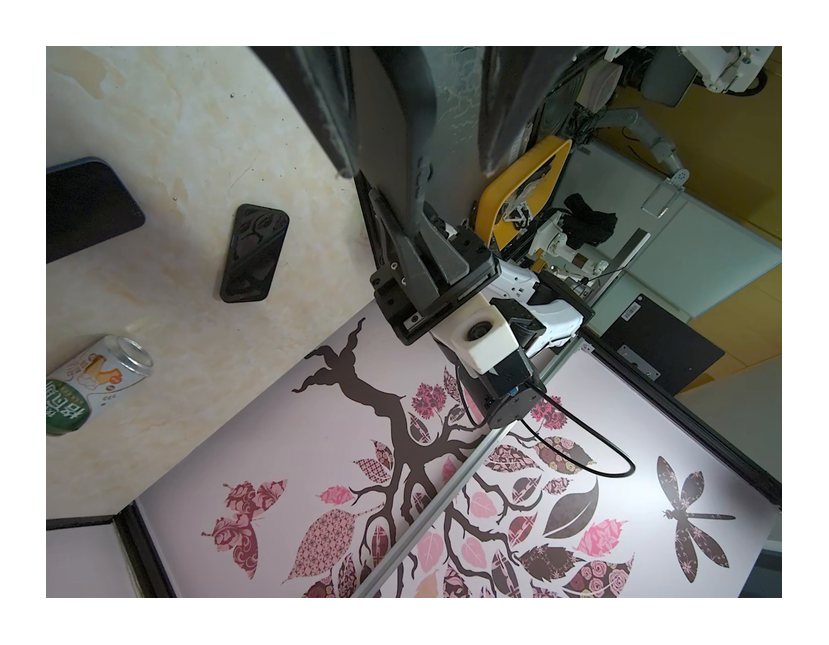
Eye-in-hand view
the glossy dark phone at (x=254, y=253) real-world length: 15 centimetres
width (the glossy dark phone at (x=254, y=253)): 7 centimetres
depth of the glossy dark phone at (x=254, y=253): 46 centimetres
